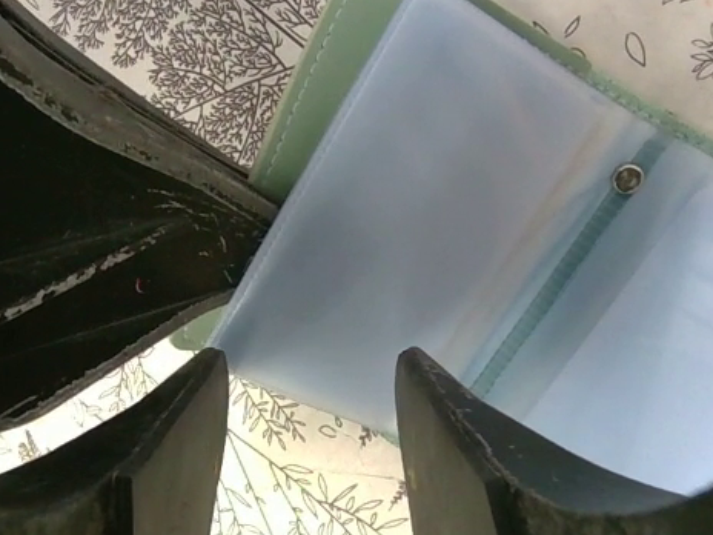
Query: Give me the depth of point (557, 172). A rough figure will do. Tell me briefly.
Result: The estimated depth of point (557, 172) from the camera is 15 centimetres.
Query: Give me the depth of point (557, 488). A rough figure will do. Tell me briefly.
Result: The estimated depth of point (557, 488) from the camera is 7 centimetres.
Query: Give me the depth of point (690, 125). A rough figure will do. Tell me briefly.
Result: The estimated depth of point (690, 125) from the camera is 15 centimetres.
